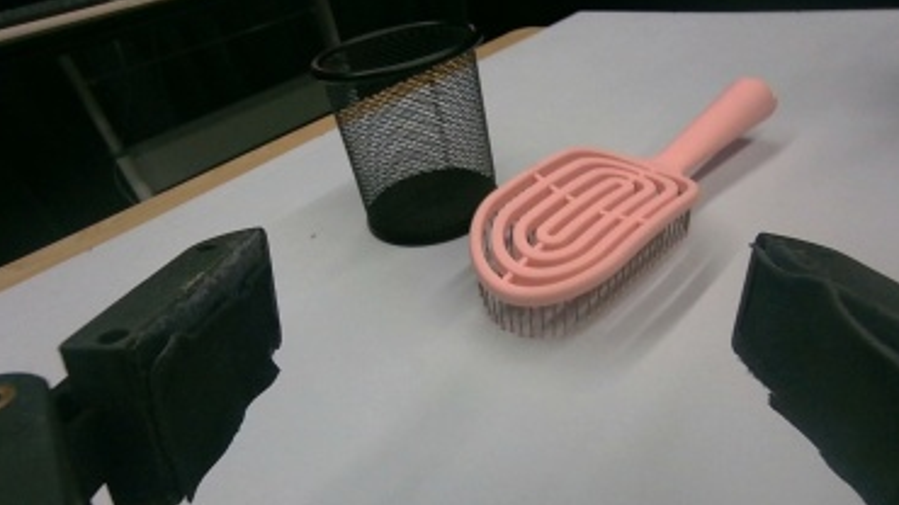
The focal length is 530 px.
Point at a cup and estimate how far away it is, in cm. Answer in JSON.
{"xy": [399, 76], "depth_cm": 24.5}
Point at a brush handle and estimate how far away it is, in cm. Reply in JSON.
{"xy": [739, 110], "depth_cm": 30.3}
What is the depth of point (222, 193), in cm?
41.3
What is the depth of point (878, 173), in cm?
28.1
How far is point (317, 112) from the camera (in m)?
1.91
